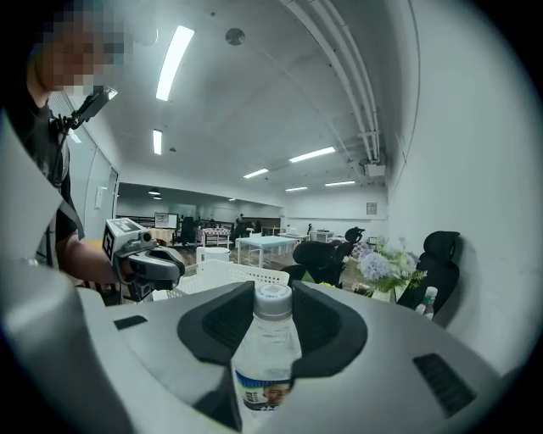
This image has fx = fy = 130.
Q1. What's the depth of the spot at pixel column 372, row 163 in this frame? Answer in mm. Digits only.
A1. 2848

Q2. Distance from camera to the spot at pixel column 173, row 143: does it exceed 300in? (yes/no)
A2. No.

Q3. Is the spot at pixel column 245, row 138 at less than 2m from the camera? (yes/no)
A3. No.

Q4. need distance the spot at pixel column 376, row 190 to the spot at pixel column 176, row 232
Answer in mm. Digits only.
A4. 8036

